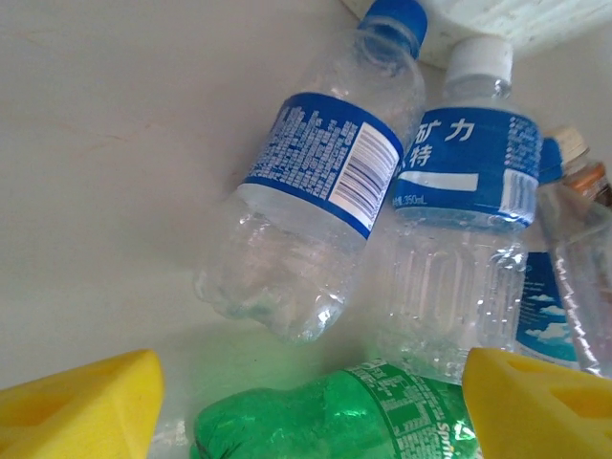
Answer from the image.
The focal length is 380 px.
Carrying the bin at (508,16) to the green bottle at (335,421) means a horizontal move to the left in the frame.
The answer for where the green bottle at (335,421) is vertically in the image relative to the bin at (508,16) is down.
